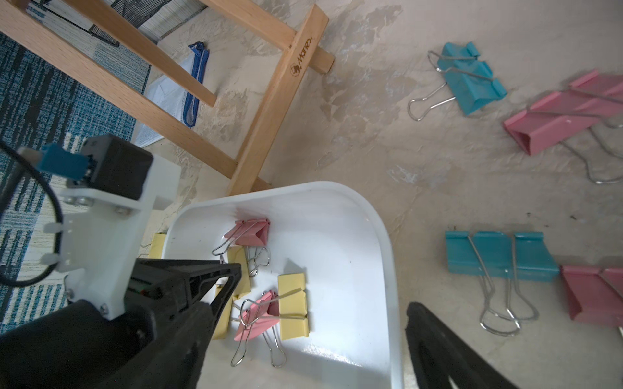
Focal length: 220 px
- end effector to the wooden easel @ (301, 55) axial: 18 cm
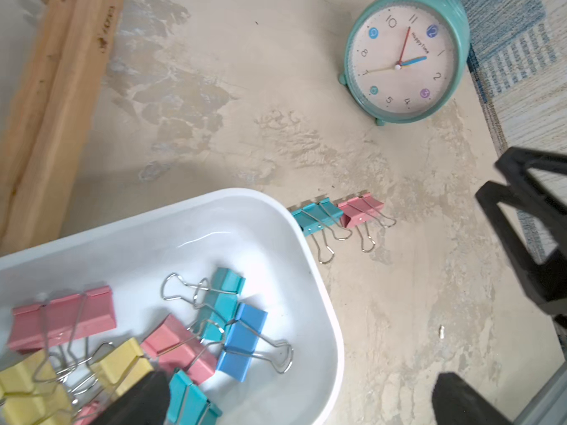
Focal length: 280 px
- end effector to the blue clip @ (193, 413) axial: 6 cm
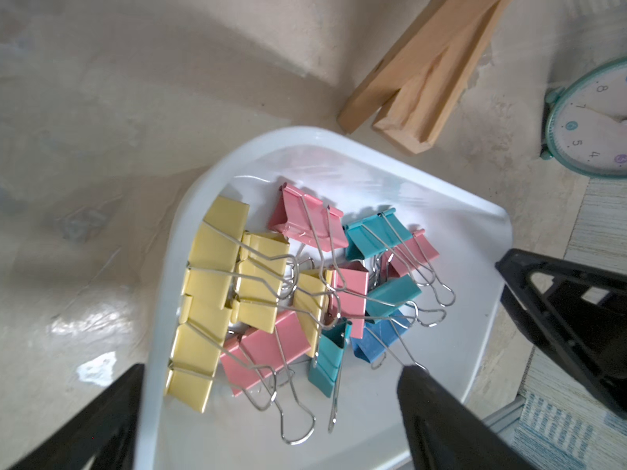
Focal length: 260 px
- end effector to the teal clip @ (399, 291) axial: 9 cm
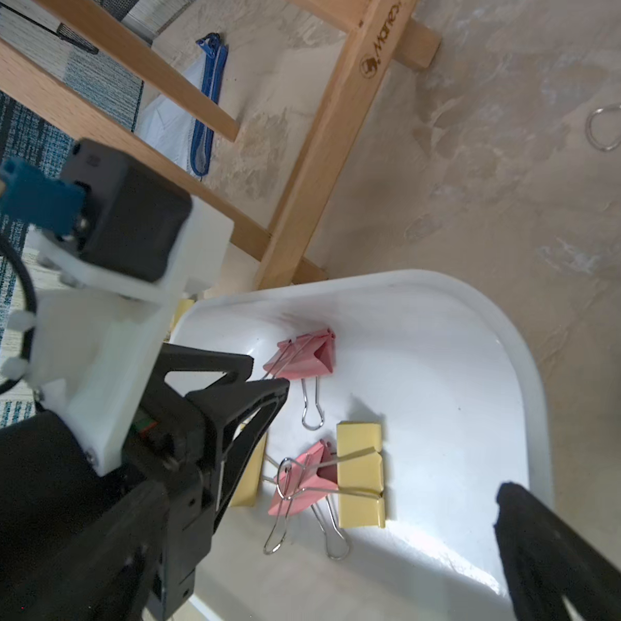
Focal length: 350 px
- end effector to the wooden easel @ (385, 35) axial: 16 cm
